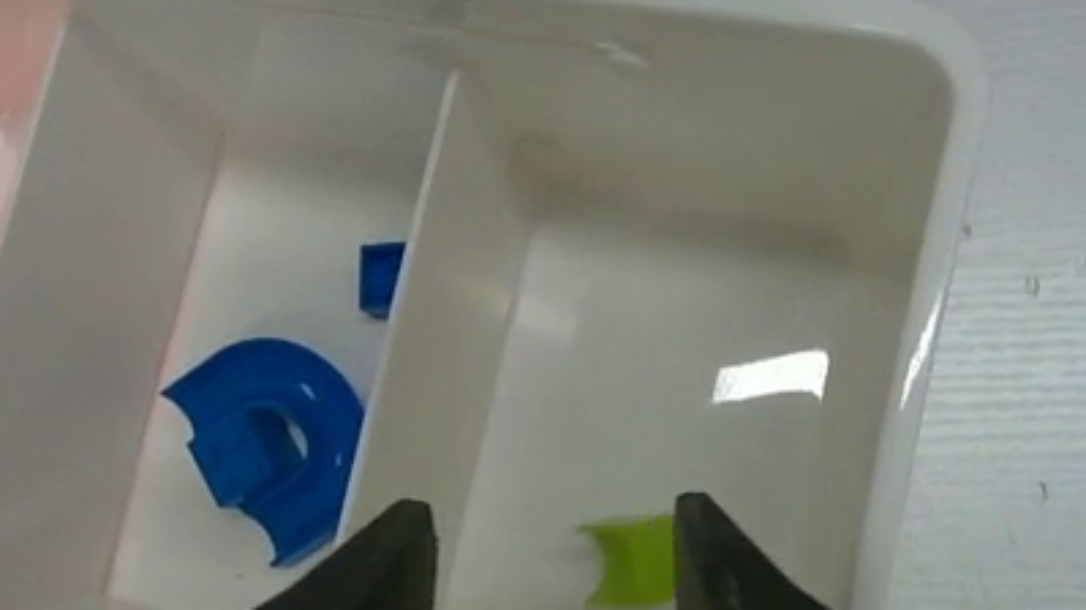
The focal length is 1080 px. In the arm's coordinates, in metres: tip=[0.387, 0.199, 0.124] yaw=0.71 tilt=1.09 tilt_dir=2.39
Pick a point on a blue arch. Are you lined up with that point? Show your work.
Blue arch: pixel (270, 442)
Spot straight below the gripper: (663, 552)
Offset right in the image ≈ -0.086 m
Offset up in the image ≈ 0.026 m
Image right, in the arm's axes = (cos(yaw), sin(yaw)) = (cos(0.71), sin(0.71)) = (0.758, 0.652)
Image up, in the arm's axes = (-sin(yaw), cos(yaw)) = (-0.652, 0.758)
Move = offset right · image right + offset up · image up = -0.086 · (0.758, 0.652) + 0.026 · (-0.652, 0.758) = (-0.082, -0.036) m
Target = tip + move = (0.387, 0.199) + (-0.082, -0.036) = (0.305, 0.163) m
Length of the move = √((-0.082)² + (-0.036)²) = 0.090 m
Lined up (within 0.02 m)? 0.090 ≥ 0.02, so no
